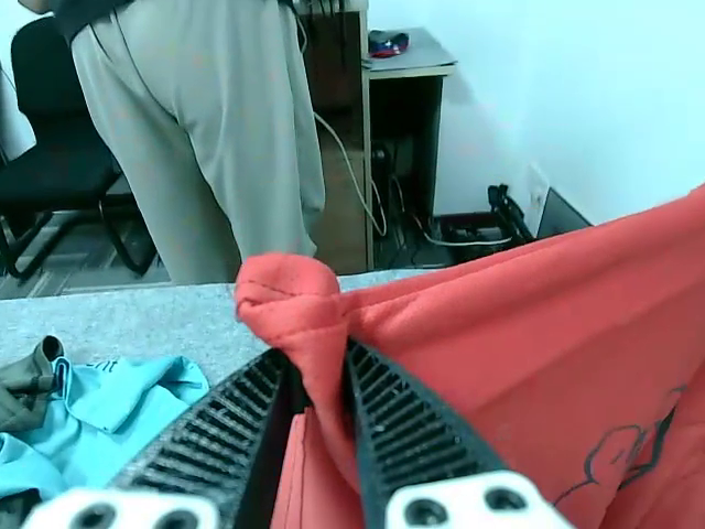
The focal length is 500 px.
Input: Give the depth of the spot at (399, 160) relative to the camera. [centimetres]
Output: It's 153.4 centimetres away.
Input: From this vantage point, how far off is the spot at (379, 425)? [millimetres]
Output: That's 94 millimetres.
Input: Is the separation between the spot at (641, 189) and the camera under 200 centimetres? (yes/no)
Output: Yes.
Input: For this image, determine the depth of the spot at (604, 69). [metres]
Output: I'd estimate 1.026 metres.
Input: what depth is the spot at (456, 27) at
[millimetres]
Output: Around 1301 millimetres.
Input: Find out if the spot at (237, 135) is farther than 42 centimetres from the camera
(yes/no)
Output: Yes.
